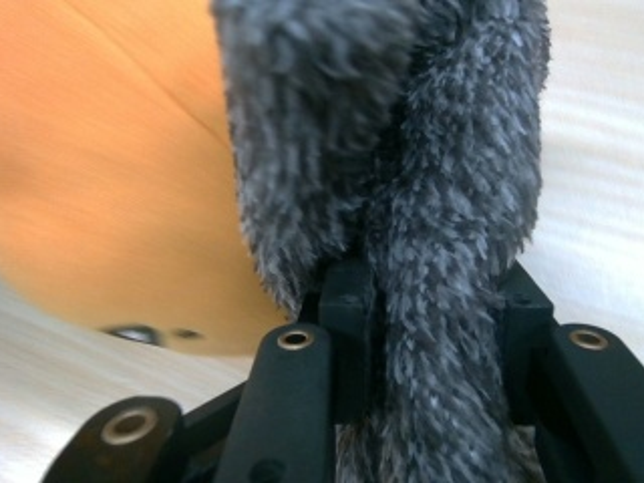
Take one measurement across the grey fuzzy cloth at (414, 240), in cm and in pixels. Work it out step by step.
True size ≈ 5.4 cm
Edges: (248, 240), (522, 240)
Size in the image = 522 − 248 = 274 px
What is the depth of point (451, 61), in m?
0.079
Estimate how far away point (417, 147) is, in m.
0.080
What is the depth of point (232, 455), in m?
0.048
